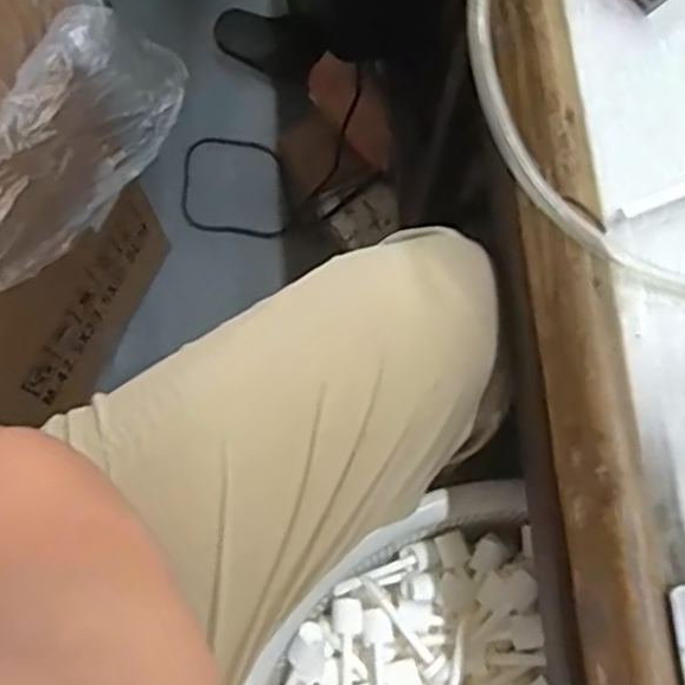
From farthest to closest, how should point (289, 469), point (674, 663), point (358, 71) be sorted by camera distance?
point (358, 71) → point (289, 469) → point (674, 663)

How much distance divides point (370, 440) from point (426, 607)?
0.162 metres

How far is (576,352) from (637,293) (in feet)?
0.123

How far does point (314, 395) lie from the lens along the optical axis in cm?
37.0

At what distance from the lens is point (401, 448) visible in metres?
0.382

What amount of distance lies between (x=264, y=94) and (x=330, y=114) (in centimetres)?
15.2

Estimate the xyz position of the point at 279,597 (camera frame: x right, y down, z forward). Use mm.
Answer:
(-32, 129, 390)

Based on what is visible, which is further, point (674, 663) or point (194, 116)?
point (194, 116)

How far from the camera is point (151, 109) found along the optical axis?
2.411 feet

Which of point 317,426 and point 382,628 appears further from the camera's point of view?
point 382,628

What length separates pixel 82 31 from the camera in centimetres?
64.0

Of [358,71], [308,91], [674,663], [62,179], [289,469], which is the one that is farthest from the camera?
[308,91]

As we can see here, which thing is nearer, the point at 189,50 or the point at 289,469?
the point at 289,469

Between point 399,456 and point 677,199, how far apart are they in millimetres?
171

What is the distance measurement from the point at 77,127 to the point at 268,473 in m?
0.422

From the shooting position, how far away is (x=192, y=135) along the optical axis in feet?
3.826

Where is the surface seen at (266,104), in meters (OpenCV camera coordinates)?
(-0.113, -0.349, 1.131)

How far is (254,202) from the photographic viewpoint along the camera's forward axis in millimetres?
1109

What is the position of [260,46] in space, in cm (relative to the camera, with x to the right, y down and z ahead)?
(-12.2, -43.2, 112.4)

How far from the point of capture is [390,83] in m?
0.975

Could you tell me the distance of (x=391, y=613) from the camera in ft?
1.555

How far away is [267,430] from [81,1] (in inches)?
19.44

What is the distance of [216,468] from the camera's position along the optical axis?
0.369m
